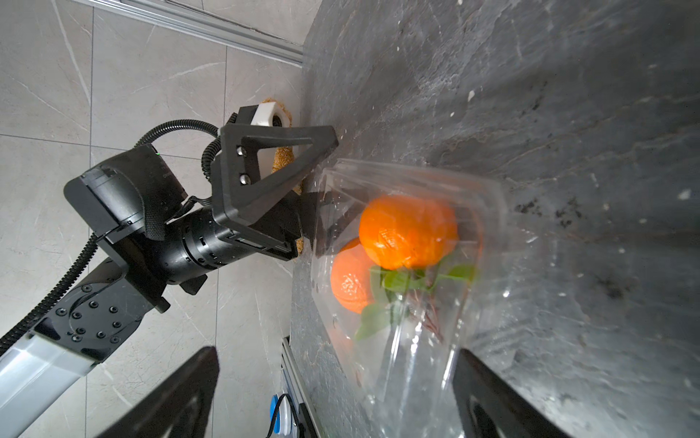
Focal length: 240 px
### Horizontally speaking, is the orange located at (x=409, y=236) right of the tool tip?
Yes.

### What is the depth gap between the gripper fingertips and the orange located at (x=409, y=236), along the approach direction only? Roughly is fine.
0.07 m.

